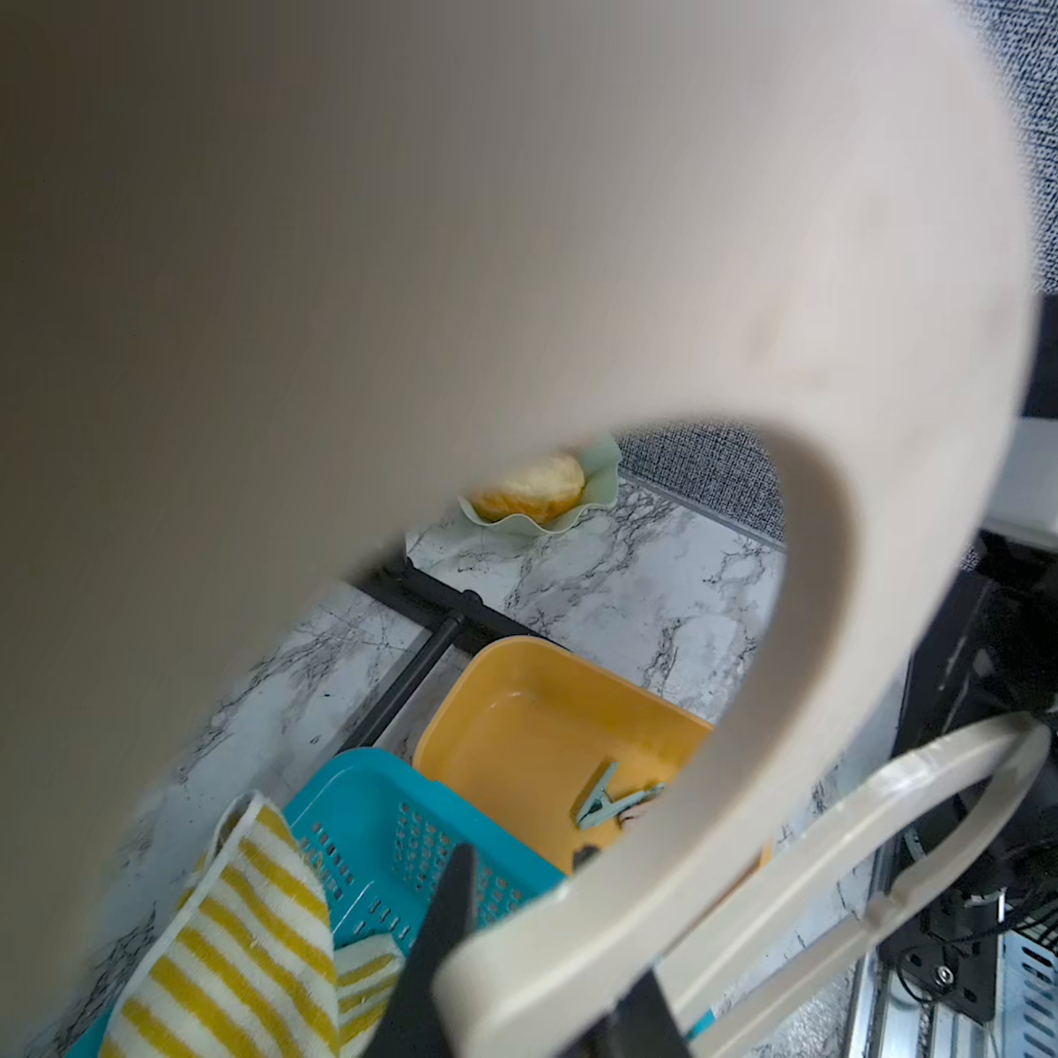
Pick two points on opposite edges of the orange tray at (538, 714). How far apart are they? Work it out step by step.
True span ≈ 16.0 cm
Edge pixels: (460, 676), (629, 793)
Span in the image = √((629 - 460)² + (793 - 676)²) = 206 px
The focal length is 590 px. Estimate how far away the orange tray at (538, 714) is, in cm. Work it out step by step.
Distance from the camera = focal length · true span / span in the image = 590 · 16.0 / 206 = 45.8 cm
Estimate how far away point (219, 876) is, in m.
0.291
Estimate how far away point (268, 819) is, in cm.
29.6
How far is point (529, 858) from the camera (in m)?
0.328
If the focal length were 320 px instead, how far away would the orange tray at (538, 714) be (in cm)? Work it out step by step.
Distance from the camera = focal length · true span / span in the image = 320 · 16.0 / 206 = 24.9 cm
